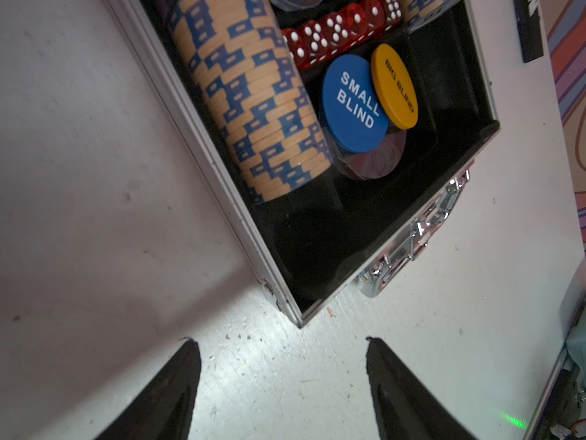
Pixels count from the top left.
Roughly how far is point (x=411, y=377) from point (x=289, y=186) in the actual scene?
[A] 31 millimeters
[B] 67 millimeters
[B] 67 millimeters
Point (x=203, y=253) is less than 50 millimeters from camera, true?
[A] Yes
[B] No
[B] No
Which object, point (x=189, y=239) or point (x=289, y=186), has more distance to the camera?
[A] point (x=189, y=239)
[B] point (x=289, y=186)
[A] point (x=189, y=239)
